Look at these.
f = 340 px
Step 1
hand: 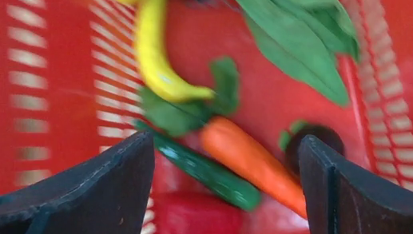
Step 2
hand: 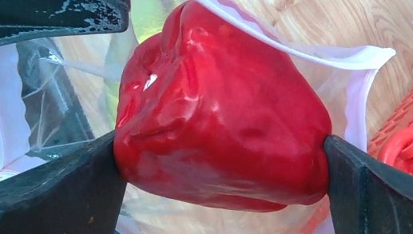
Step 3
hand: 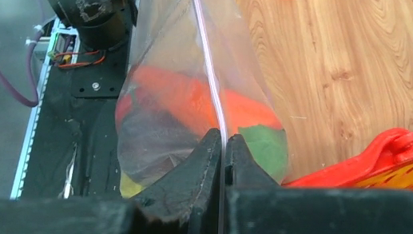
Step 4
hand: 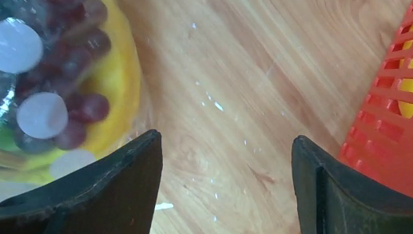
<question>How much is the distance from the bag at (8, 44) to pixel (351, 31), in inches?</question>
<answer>9.4</answer>
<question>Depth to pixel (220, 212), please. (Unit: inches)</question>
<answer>12.1</answer>
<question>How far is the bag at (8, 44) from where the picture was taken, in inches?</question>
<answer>7.1</answer>
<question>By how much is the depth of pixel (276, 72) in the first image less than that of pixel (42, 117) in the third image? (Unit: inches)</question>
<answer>2.5</answer>
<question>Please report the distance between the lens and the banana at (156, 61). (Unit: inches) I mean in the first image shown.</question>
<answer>15.6</answer>
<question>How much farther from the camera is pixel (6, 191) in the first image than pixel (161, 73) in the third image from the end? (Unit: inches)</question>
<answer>4.0</answer>
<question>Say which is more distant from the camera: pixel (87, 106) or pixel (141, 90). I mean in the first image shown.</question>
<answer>pixel (141, 90)</answer>
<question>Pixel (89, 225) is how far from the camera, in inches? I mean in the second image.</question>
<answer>4.5</answer>
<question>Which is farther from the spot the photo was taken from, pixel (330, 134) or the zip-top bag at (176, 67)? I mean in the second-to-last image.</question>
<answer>pixel (330, 134)</answer>
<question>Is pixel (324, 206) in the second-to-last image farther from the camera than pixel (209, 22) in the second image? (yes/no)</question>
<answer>No.</answer>
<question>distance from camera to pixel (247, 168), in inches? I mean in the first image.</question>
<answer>14.3</answer>
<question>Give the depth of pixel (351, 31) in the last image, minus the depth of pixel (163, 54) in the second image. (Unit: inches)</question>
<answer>5.9</answer>
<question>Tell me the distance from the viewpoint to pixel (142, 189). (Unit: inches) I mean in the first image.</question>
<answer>5.3</answer>
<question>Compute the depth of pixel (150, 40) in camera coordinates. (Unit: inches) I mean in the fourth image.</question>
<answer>11.3</answer>
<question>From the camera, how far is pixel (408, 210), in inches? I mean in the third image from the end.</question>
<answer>2.7</answer>
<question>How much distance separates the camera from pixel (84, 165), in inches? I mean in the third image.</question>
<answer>17.3</answer>
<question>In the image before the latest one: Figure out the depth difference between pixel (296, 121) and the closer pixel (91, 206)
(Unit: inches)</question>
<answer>16.5</answer>
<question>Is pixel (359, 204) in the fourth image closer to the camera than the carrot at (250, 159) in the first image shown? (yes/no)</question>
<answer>Yes.</answer>
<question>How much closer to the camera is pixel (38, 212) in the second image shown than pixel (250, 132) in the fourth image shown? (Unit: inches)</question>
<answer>8.1</answer>
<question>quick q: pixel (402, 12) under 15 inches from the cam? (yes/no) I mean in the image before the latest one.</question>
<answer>No.</answer>
